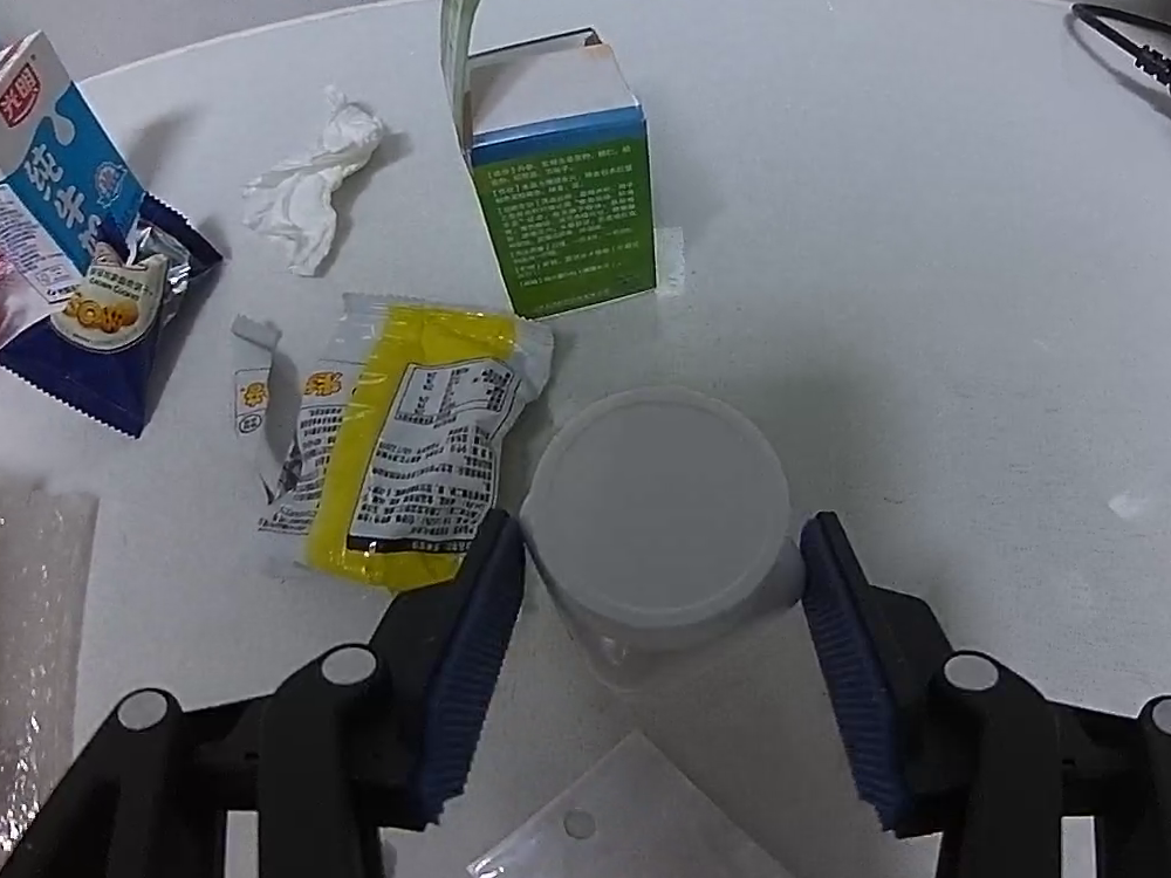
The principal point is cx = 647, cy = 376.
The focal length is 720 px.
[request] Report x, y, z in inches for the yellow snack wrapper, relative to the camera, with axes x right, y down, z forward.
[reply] (-2.6, 1.1, 7.1)
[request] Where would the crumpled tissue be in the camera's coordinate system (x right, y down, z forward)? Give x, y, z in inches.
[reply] (-5.6, -2.7, 10.1)
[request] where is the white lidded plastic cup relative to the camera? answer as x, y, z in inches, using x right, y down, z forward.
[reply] (-0.1, 0.7, 3.9)
